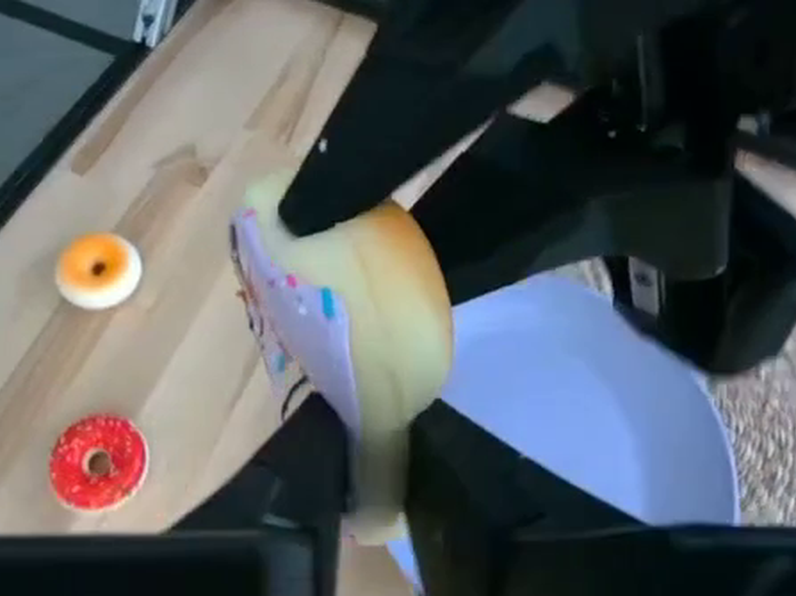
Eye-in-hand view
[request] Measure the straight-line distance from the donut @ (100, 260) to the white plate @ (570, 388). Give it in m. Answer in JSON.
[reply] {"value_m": 0.284}
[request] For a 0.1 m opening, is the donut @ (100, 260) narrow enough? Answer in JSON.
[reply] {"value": true}
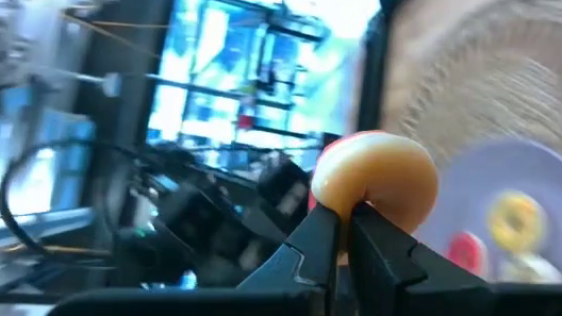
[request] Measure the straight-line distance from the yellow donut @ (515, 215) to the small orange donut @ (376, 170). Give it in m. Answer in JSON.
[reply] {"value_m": 0.229}
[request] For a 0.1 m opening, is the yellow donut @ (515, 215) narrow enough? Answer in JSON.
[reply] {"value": true}
